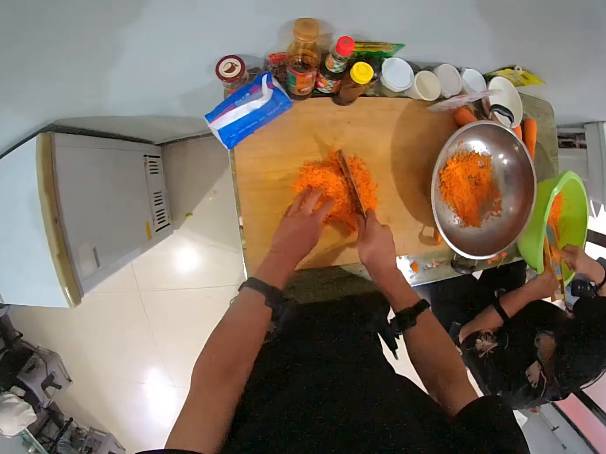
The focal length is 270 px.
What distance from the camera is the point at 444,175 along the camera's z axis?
650 millimetres

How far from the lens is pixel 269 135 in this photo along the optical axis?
1.996 ft

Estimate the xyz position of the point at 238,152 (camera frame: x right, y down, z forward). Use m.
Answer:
(-0.148, -0.174, 0.600)

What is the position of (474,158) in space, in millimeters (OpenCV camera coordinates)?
(481, -194, 637)

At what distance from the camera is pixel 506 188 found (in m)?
0.634

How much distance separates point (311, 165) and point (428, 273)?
47.0 cm

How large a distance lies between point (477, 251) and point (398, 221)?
0.297 m

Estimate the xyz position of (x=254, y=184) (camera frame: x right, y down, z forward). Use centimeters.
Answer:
(-11.6, -10.2, 63.7)

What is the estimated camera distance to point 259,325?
1.252 feet

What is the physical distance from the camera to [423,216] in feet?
2.245

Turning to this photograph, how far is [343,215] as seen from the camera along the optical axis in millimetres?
621

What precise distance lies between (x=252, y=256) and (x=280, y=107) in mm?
356

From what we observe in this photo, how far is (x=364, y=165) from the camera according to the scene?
0.625 metres

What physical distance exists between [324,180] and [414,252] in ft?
1.121

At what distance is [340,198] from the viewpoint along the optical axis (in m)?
0.596

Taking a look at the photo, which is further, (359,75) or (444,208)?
(444,208)

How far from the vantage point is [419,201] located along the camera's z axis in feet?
2.202

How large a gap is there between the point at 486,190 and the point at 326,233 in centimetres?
49.2

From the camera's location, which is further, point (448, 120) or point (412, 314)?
point (448, 120)

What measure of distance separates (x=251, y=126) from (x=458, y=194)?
1.843 feet
